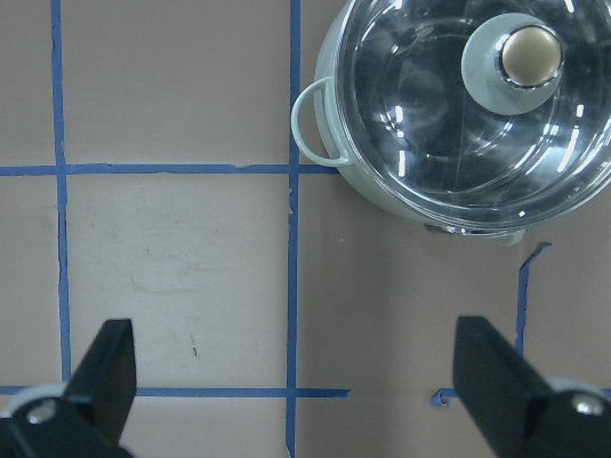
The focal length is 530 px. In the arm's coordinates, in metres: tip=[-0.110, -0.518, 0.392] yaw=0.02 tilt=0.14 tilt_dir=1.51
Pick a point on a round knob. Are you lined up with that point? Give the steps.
Round knob: at (531, 56)
Where the gripper would land: (270, 216)
Error right in the image ~ 0.164 m
Error up in the image ~ 0.119 m
Image right, in the arm's axes = (cos(yaw), sin(yaw)) = (cos(0.02), sin(0.02)) = (1.000, 0.020)
Image up, in the arm's axes = (-sin(yaw), cos(yaw)) = (-0.020, 1.000)
Move = error right * image right + error up * image up = 0.164 * (1.000, 0.020) + 0.119 * (-0.020, 1.000) = (0.162, 0.122) m
New position = tip + move = (-0.110, -0.518) + (0.162, 0.122) = (0.052, -0.396) m
Distance to move = sqrt(0.162**2 + 0.122**2) = 0.203 m
Lined up (within 0.02 m)? 0.203 >= 0.02, so no
